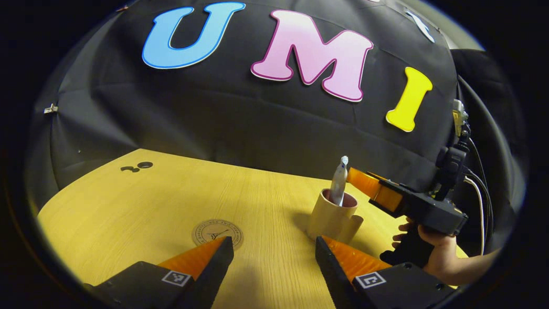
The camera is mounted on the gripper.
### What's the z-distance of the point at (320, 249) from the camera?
12.4 cm

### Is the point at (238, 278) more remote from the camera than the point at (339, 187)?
no

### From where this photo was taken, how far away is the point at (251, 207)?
35.4 cm

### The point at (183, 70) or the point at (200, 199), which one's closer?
the point at (200, 199)

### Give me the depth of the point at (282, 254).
22.9 cm

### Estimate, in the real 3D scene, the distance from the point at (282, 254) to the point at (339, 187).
16.0 cm

